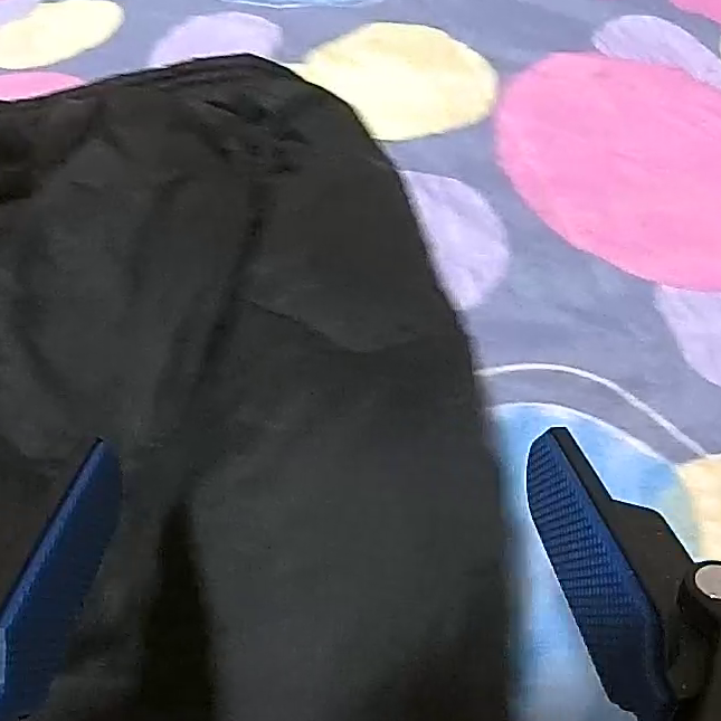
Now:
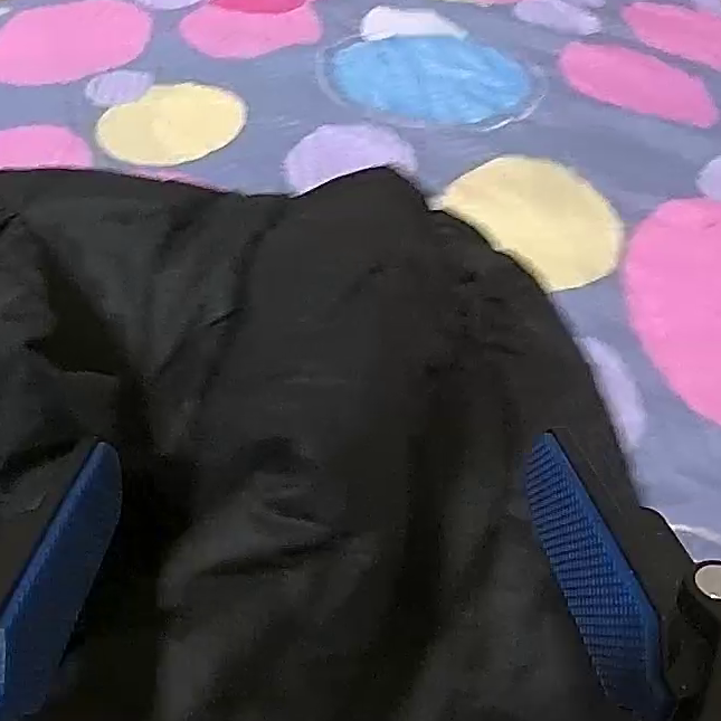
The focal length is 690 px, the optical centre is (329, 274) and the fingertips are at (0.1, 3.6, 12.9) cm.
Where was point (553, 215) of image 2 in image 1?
[424, 71]
